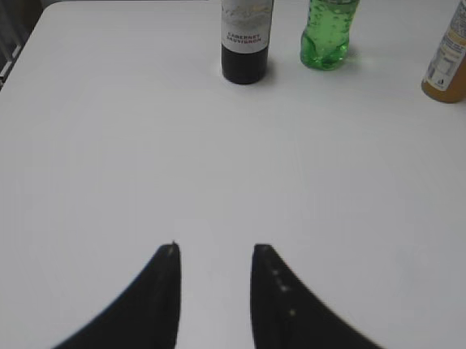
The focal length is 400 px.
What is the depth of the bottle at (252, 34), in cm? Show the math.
Actual size: about 6.1 cm
Endpoints: (222, 34), (269, 34)
Apparent size = 269 - 222 = 47 px
Depth = focal length * actual size / apparent size = 400 * 6.1 / 47 = 51.9 cm
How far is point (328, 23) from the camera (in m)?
0.53
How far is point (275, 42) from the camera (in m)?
0.62
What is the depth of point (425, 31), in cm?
62.4
